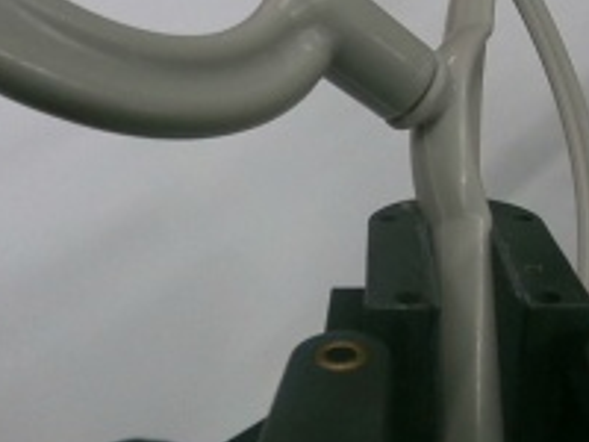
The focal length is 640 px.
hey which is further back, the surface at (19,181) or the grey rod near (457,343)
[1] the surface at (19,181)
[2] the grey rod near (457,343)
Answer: [1]
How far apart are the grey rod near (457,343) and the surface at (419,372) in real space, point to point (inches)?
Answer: 0.4 inches
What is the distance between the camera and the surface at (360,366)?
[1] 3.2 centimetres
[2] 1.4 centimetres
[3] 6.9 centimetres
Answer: [3]
